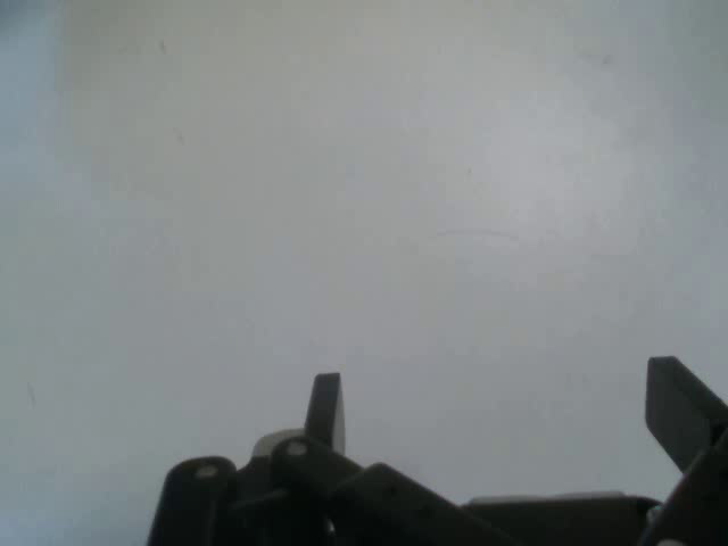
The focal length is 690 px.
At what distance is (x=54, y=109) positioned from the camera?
0.347 m

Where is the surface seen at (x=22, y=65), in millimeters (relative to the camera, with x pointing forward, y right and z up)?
(347, -171, 104)

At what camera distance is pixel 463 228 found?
0.358 meters

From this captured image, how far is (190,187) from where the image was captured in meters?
0.348

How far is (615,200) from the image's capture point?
1.201 ft

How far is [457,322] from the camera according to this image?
35.3cm

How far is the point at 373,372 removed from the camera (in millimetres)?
347

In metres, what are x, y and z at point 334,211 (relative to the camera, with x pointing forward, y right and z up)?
(0.353, -0.015, 0.032)

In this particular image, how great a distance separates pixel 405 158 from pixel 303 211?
0.060 metres

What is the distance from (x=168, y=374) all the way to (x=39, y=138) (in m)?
0.134

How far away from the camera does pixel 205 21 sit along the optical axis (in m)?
0.357

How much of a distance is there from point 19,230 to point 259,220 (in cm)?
11.6

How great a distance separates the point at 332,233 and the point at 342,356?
63 millimetres

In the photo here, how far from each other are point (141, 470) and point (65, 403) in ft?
0.160

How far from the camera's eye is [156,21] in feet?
1.165

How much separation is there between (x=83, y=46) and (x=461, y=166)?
20.2 cm

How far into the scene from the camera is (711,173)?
0.372 m

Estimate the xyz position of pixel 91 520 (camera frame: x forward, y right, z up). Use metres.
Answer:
(0.330, -0.130, -0.118)
